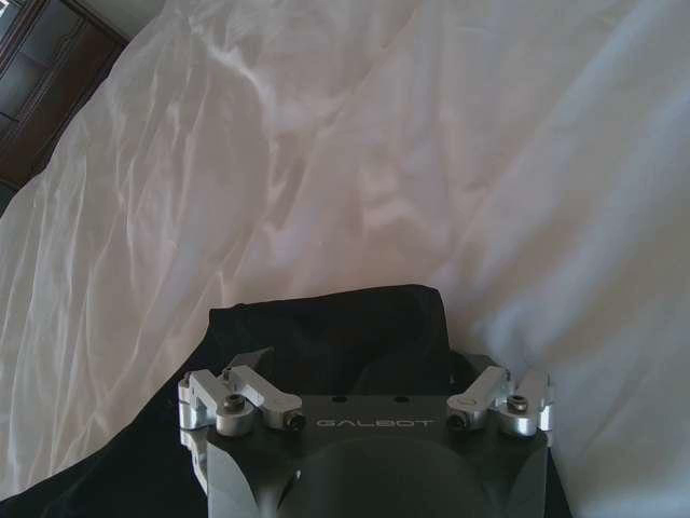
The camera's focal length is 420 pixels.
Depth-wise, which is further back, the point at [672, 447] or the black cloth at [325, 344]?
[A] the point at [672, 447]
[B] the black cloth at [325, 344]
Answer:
[B] the black cloth at [325, 344]
